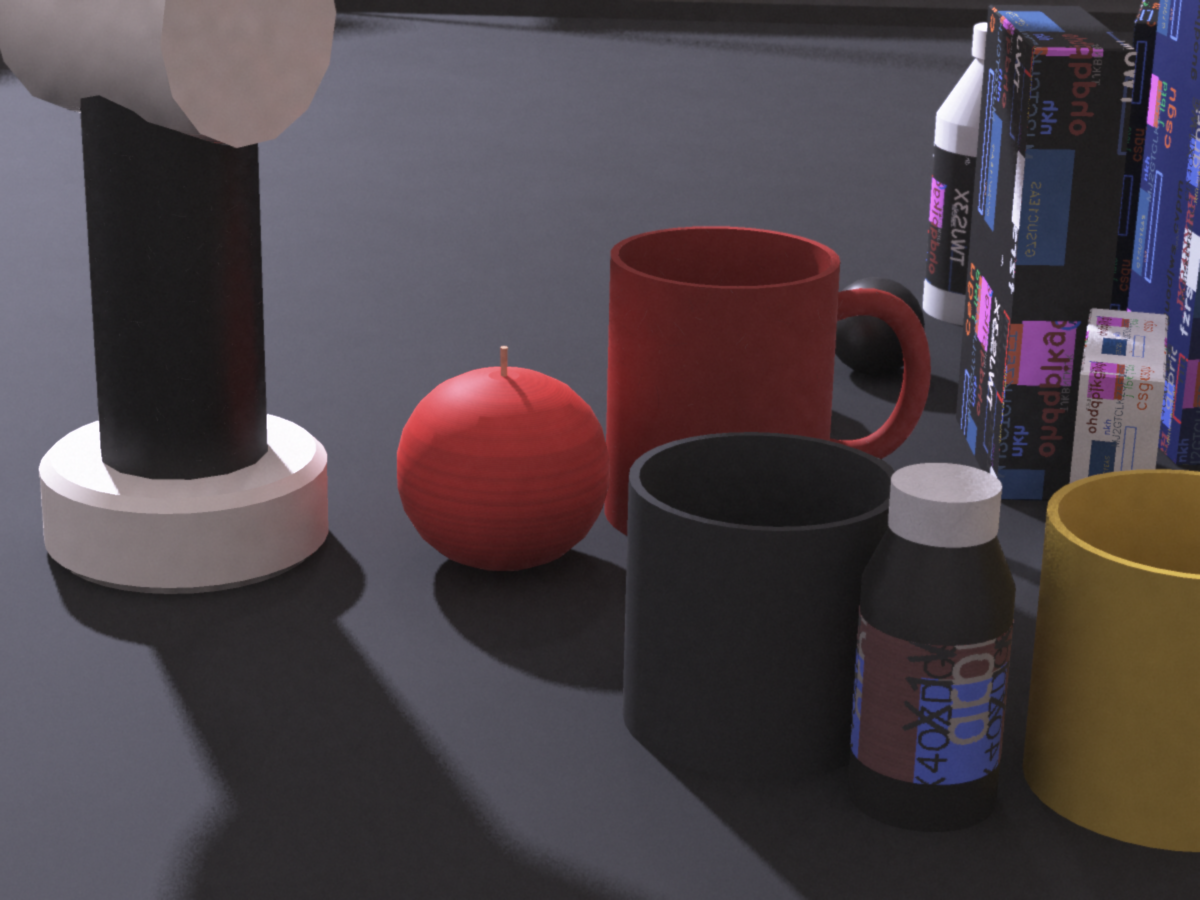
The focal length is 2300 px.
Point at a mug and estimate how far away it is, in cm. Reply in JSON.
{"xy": [748, 600], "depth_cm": 64.9}
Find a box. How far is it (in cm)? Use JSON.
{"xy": [1040, 235], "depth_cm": 84.3}
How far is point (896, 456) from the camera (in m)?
0.922
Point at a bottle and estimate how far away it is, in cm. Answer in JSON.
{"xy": [933, 654], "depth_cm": 62.3}
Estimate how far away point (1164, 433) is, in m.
0.929
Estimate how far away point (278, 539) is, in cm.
78.9
